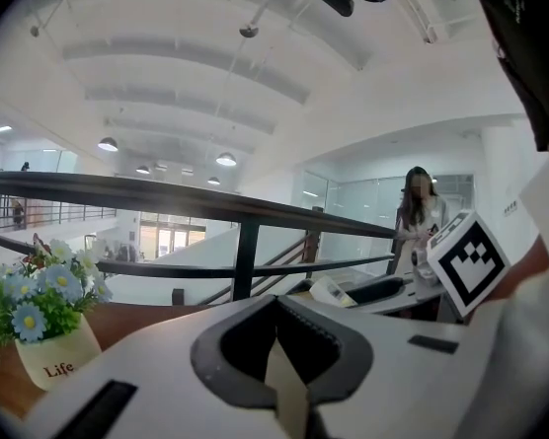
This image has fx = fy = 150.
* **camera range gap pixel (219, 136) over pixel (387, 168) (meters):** 1.59
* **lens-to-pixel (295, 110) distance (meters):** 3.25
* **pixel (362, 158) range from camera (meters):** 3.31
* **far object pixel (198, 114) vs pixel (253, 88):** pixel (198, 114)
